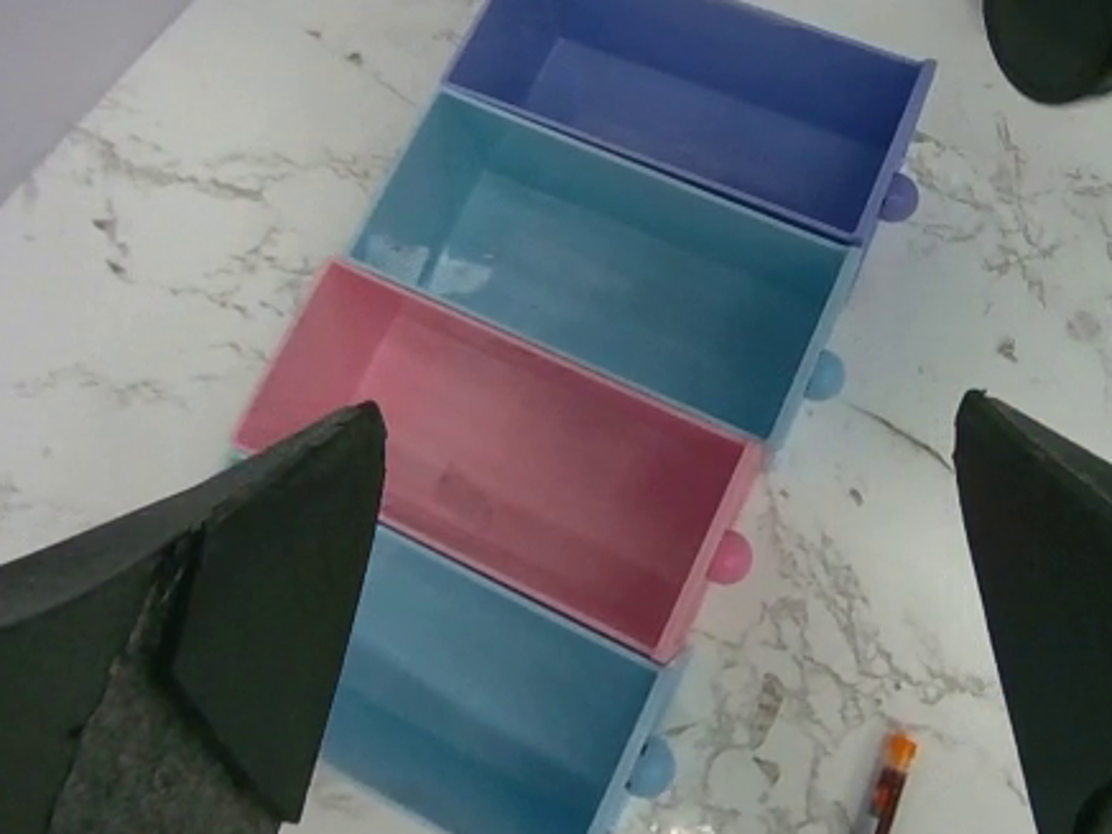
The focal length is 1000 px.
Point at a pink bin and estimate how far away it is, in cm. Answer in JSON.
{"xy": [585, 493], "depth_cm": 39.4}
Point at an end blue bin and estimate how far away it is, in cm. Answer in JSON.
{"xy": [503, 723], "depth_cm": 37.5}
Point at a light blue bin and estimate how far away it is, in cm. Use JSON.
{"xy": [702, 302], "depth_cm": 41.1}
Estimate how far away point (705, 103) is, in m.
0.44
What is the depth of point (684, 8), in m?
0.39
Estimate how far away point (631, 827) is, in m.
0.36
